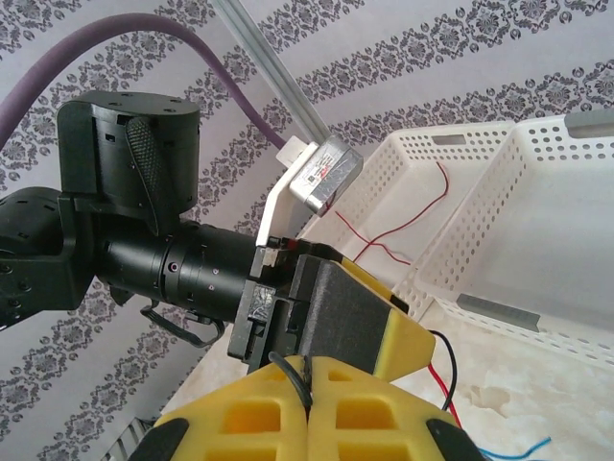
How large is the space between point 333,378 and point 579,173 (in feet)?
1.852

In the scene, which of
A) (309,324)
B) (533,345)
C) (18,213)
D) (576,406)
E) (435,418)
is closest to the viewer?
(435,418)

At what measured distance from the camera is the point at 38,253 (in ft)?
0.663

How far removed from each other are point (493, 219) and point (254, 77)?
0.582m

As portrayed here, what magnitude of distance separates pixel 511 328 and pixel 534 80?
0.375m

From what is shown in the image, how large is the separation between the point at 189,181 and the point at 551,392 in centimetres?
37.7

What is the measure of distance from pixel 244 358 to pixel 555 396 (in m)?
0.325

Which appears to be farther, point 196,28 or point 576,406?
point 196,28

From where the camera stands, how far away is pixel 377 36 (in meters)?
0.639

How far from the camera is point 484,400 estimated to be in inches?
15.19

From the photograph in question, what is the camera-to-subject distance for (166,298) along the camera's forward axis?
0.224 meters

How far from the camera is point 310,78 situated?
817 mm

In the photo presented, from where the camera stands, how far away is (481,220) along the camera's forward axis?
0.499 metres

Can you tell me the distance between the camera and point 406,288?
466mm

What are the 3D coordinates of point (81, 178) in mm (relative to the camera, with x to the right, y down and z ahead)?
(-117, -29, 194)

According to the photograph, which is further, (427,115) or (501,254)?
(427,115)

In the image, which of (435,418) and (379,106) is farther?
(379,106)

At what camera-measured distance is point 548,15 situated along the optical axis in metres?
0.472

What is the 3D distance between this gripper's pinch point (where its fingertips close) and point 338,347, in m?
0.072

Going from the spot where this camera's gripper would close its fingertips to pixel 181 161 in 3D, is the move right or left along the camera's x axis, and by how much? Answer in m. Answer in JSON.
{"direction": "left", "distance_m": 0.068}

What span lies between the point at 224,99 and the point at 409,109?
37.8cm

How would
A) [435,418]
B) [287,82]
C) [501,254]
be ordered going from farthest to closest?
[287,82]
[501,254]
[435,418]

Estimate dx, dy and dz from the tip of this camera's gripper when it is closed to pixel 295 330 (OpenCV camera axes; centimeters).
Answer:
(-0.6, 0.7, 7.4)

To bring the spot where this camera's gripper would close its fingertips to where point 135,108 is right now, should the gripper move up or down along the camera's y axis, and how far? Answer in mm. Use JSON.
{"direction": "up", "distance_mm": 98}

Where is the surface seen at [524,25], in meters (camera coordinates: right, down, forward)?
(0.288, -0.277, 0.495)

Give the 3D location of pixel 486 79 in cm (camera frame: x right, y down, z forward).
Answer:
(28.0, -24.2, 58.3)

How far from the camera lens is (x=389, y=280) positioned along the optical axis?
58.0cm
